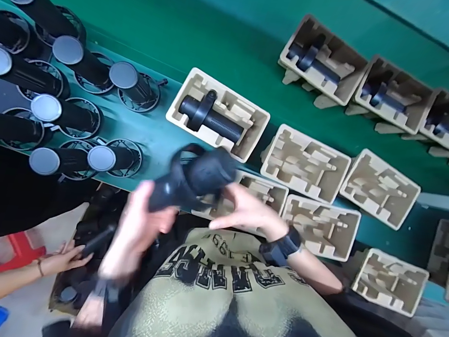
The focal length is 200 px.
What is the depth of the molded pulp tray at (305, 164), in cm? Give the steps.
Opposite edges: (267, 146), (341, 184)
Physical size ≈ 23.9 cm
Size in the image = √((341 - 267)² + (184 - 146)²) = 83 px
Distance = focal length × physical size / size in the image = 200 × 23.9 / 83 = 57.6 cm
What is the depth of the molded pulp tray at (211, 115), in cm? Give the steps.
Opposite edges: (178, 92), (259, 139)
Physical size ≈ 25.2 cm
Size in the image = √((259 - 178)² + (139 - 92)²) = 94 px
Distance = focal length × physical size / size in the image = 200 × 25.2 / 94 = 53.6 cm
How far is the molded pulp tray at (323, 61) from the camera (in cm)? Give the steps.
Opposite edges: (286, 42), (354, 92)
Physical size ≈ 24.0 cm
Size in the image = √((354 - 286)² + (92 - 42)²) = 84 px
Distance = focal length × physical size / size in the image = 200 × 24.0 / 84 = 57.1 cm
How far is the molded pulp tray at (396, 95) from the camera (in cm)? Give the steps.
Opposite edges: (362, 77), (426, 114)
Physical size ≈ 22.1 cm
Size in the image = √((426 - 362)² + (114 - 77)²) = 74 px
Distance = focal length × physical size / size in the image = 200 × 22.1 / 74 = 59.7 cm
